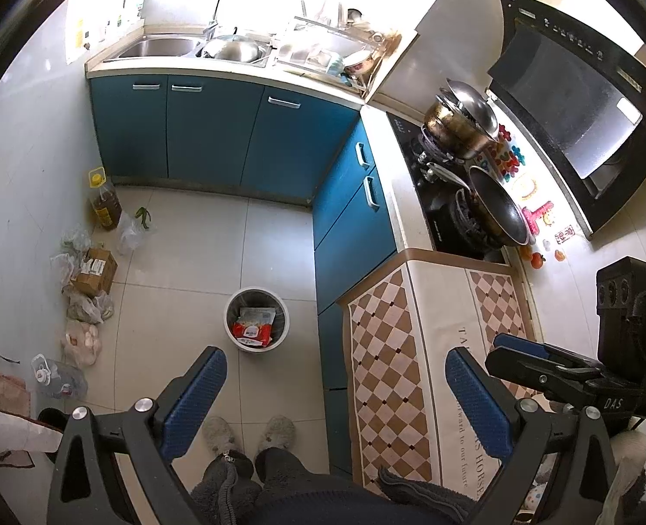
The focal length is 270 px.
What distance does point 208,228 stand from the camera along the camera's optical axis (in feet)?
4.179

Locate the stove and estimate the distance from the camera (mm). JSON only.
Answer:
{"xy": [439, 213], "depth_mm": 739}

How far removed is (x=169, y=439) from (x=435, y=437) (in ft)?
1.794

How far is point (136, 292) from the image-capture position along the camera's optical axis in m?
0.990

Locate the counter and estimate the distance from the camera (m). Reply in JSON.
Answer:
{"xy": [424, 366], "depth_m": 0.497}

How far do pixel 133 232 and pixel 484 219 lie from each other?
1350 mm

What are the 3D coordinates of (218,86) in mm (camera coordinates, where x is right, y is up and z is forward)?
(-403, 671, 780)

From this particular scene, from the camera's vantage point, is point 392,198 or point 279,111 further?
point 279,111

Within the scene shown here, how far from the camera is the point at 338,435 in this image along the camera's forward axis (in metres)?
0.867

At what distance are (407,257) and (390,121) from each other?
2.135ft

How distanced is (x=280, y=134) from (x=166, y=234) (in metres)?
0.749

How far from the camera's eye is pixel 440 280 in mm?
605

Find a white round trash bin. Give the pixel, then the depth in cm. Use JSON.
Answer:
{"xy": [257, 318], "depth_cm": 98.6}

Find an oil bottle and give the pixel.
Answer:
(103,199)

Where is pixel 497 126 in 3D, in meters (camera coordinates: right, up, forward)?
(0.674, 0.541, 0.758)

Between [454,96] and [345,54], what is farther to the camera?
[345,54]

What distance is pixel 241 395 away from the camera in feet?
3.191

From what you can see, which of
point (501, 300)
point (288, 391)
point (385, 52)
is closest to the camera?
point (501, 300)

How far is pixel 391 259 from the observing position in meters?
0.651

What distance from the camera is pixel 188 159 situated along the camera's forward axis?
3.591 feet

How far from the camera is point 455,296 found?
1.984 feet

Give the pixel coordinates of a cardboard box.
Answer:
[95, 270]
